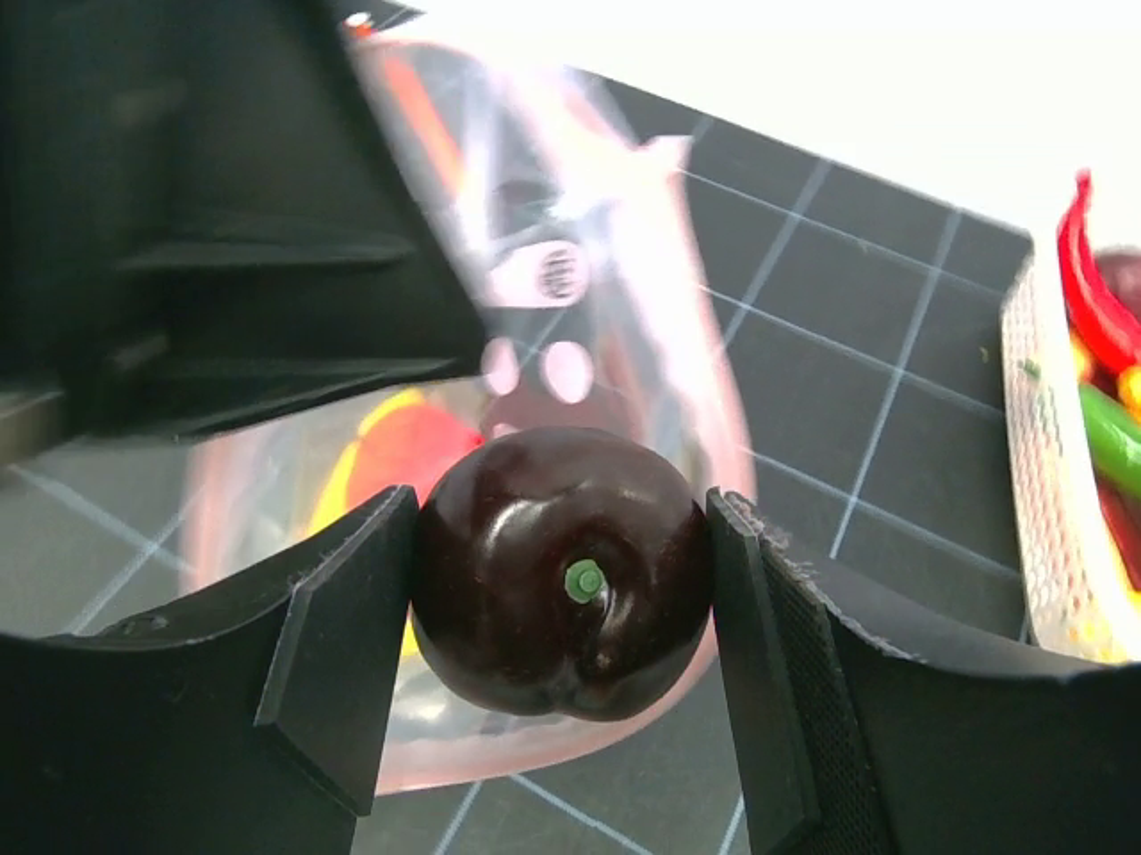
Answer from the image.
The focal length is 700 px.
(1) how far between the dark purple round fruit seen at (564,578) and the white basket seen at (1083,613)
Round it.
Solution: 30 cm
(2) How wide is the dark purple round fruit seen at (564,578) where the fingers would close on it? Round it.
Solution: 6 cm
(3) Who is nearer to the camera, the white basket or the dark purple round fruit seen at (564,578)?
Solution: the dark purple round fruit
